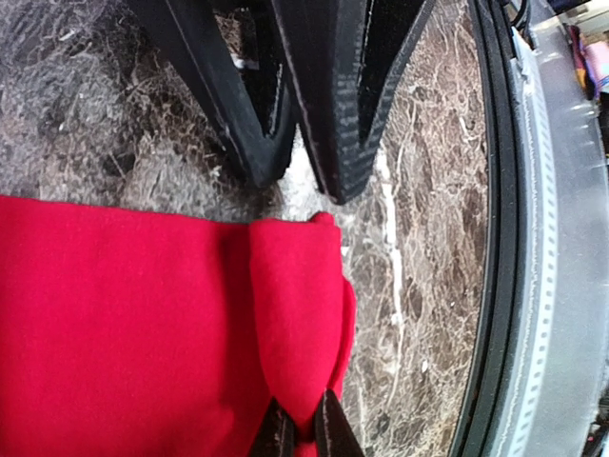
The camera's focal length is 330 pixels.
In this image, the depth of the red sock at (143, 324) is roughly 8.2 cm.
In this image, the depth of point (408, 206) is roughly 13.6 cm.
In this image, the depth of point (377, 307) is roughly 12.4 cm.
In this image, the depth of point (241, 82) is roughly 8.1 cm.
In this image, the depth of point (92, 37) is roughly 8.2 cm.
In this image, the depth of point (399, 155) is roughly 13.7 cm.
